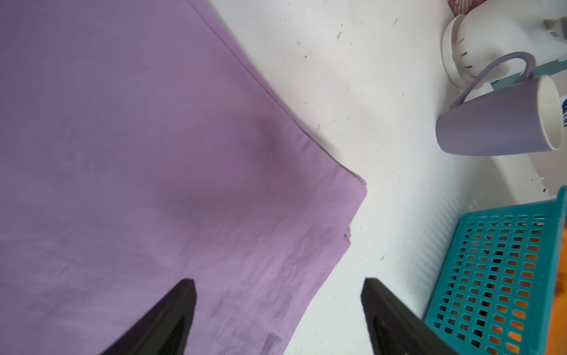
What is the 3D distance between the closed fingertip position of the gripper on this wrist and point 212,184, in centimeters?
9.6

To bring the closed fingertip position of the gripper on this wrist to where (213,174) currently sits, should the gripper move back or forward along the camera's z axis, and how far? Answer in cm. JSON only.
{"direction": "forward", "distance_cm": 6.6}

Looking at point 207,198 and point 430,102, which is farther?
point 430,102

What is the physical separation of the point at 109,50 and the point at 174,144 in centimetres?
7.2

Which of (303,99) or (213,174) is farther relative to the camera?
(303,99)

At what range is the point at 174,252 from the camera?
0.146 metres

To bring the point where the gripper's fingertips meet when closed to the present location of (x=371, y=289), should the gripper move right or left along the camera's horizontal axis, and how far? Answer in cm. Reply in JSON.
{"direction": "right", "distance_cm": 4.1}

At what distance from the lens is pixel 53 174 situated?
12.0 cm

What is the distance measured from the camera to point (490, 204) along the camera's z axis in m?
0.370

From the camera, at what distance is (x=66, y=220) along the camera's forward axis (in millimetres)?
121

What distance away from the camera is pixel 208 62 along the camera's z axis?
16.6 centimetres

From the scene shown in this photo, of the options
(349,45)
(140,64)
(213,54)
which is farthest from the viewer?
(349,45)

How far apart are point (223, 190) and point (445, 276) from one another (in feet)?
1.058

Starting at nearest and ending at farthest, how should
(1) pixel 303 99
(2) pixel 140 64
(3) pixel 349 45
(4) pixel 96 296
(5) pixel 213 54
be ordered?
(4) pixel 96 296, (2) pixel 140 64, (5) pixel 213 54, (1) pixel 303 99, (3) pixel 349 45

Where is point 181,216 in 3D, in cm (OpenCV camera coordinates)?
(-7.5, 3.0, 15.0)

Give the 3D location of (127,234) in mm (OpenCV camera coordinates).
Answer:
(-103, 38, 134)

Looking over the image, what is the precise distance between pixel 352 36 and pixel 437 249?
30.1 cm

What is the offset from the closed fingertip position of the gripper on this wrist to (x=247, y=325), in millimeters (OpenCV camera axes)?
(-27, 61, 61)

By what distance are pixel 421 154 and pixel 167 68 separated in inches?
12.82

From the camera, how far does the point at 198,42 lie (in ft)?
0.535

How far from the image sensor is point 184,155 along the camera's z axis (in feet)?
0.502

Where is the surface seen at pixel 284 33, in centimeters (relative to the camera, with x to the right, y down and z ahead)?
(0.4, -13.2, 20.0)

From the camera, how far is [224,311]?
0.497 ft

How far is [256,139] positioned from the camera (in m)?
0.179

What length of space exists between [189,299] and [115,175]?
98 millimetres

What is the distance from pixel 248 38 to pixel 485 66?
34.6 centimetres

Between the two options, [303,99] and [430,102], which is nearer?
[303,99]
